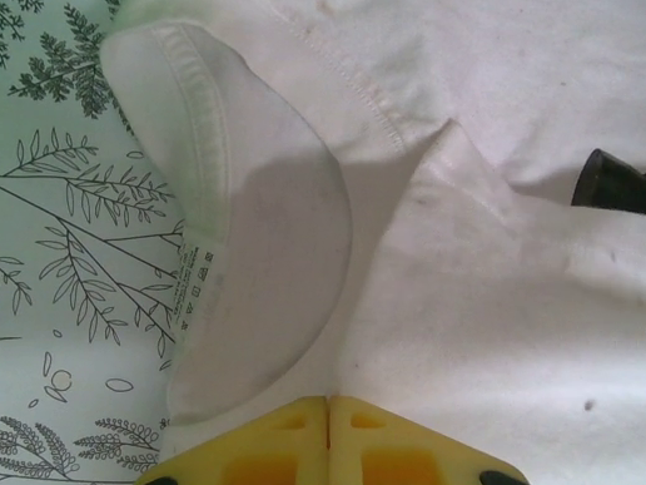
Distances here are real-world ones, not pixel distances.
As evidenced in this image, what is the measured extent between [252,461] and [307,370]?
3.12 inches

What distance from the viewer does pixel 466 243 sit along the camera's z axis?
0.482 ft

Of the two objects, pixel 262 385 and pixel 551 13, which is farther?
pixel 551 13

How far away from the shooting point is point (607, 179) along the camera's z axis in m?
0.188

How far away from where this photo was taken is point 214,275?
0.152m

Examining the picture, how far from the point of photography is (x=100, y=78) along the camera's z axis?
15.4cm

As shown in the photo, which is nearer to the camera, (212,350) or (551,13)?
(212,350)

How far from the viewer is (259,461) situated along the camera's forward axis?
7.2cm

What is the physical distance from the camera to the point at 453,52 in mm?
180

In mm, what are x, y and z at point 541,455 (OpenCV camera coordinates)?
(56, 54, 124)

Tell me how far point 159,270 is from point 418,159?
0.092 m

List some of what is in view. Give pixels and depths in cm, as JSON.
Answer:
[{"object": "t-shirt", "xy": [515, 354], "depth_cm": 12.8}]

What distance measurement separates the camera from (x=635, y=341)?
0.135 m

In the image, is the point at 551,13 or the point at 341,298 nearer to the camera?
the point at 341,298

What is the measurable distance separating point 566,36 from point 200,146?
5.84 inches

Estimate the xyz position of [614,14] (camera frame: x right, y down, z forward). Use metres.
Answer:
(0.118, -0.092, 0.197)

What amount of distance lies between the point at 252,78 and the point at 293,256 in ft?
0.201

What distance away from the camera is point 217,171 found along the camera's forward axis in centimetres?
15.5
